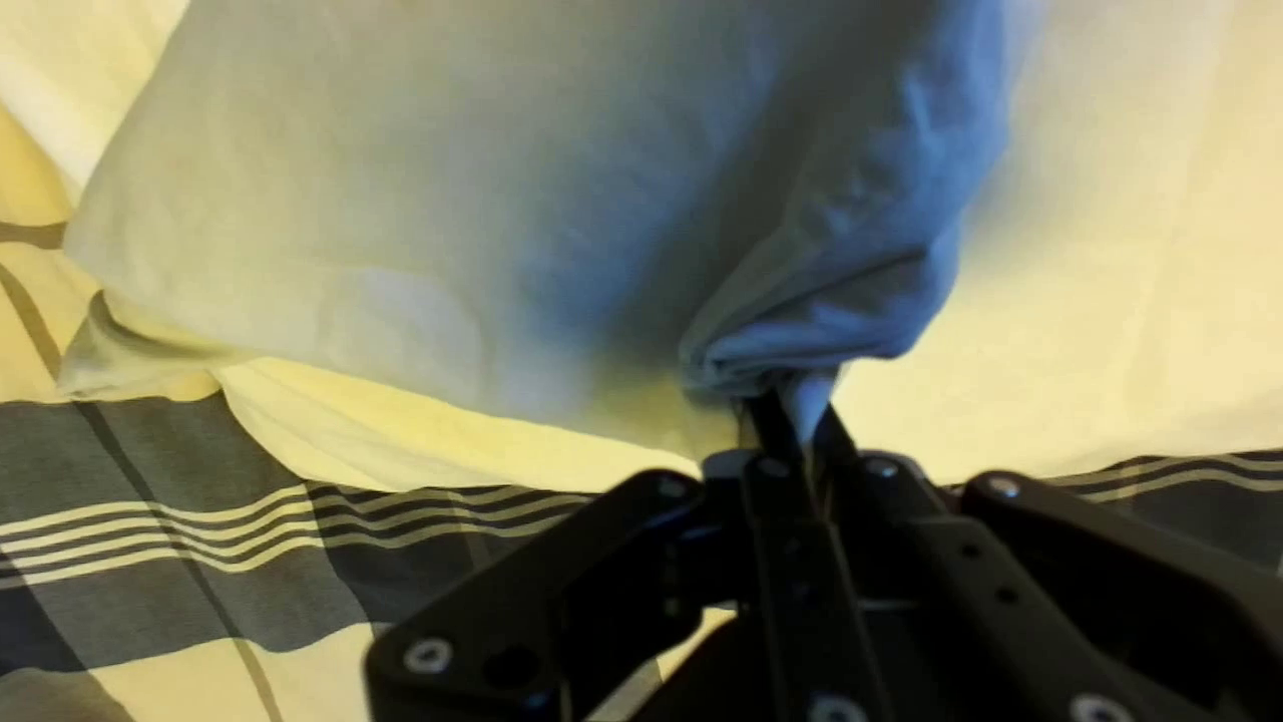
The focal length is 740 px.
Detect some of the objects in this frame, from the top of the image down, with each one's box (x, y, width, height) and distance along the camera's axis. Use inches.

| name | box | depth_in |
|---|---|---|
| white bed sheet | [0, 0, 1283, 489] | 7.6 |
| white bed sheet | [0, 0, 218, 403] | 7.5 |
| plaid blanket | [0, 396, 1283, 326] | 14.7 |

